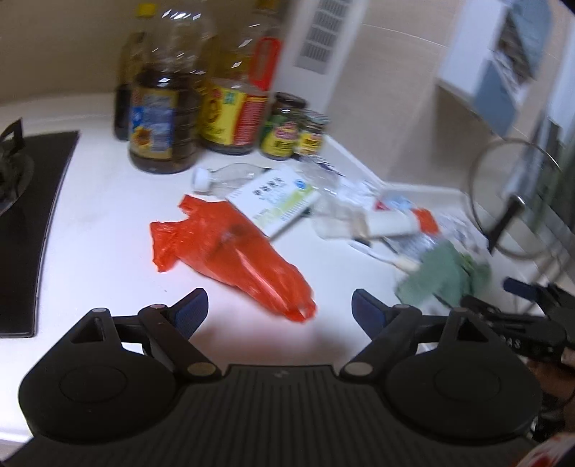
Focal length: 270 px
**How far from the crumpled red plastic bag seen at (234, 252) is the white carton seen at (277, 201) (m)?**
approx. 0.131 m

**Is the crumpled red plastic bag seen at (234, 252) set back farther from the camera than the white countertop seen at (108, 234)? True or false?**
false

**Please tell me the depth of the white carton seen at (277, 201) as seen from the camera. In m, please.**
approx. 0.330 m

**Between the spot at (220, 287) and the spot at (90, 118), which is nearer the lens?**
the spot at (220, 287)

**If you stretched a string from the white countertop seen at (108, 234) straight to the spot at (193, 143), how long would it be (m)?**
approx. 0.192 m

